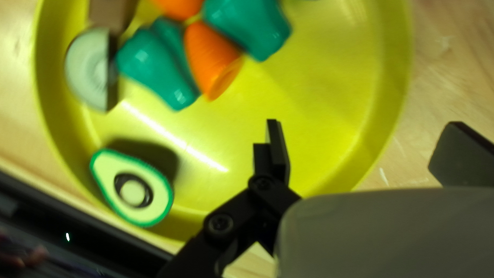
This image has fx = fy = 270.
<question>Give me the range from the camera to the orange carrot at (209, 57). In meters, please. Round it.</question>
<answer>0.17 meters</answer>
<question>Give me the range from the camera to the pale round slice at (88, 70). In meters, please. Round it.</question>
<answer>0.17 meters</answer>
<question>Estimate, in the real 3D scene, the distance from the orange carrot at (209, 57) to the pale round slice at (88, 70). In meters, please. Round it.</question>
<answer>0.07 meters</answer>
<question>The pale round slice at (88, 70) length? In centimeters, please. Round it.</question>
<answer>5 centimeters</answer>
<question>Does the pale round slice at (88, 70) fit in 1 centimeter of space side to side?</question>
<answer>no</answer>
